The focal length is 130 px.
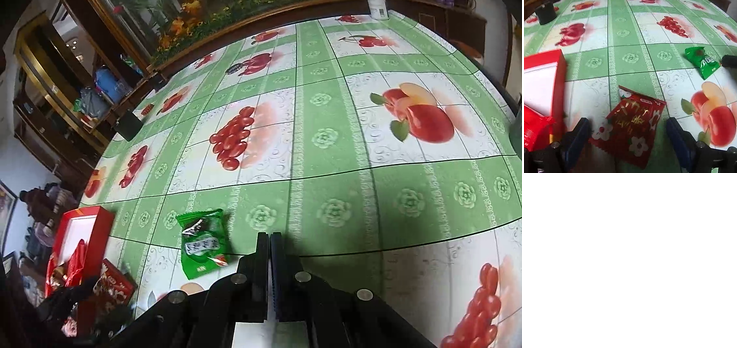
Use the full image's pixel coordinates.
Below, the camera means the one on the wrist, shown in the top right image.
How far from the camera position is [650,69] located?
0.16 m

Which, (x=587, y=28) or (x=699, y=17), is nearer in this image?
(x=587, y=28)

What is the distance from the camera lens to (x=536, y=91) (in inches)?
5.19

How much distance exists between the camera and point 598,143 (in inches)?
4.28

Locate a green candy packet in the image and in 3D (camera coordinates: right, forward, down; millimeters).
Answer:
(703,62), at (103, 155, -34)

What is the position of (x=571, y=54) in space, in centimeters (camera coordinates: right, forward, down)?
(-9.5, 18.1, -5.2)

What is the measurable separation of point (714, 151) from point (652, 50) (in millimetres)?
159

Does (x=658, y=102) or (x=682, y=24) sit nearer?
(x=658, y=102)

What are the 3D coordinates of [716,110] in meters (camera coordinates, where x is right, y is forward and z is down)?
(0.108, 0.129, 0.030)

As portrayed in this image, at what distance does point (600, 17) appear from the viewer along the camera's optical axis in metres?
0.26

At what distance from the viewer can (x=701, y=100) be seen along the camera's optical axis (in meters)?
0.14

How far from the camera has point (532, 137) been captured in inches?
2.78

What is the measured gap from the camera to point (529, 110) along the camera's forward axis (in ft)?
0.30

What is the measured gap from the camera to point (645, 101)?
0.13m

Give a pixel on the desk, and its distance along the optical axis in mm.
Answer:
(625,33), 211 mm

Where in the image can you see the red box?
(558,66)

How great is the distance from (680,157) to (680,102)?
7.1cm

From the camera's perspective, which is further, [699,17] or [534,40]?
[699,17]

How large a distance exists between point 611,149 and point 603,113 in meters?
0.04

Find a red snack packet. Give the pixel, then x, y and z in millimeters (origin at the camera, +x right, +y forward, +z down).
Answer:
[633, 123], at (3, 119, 36)

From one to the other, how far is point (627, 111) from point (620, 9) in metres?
0.27
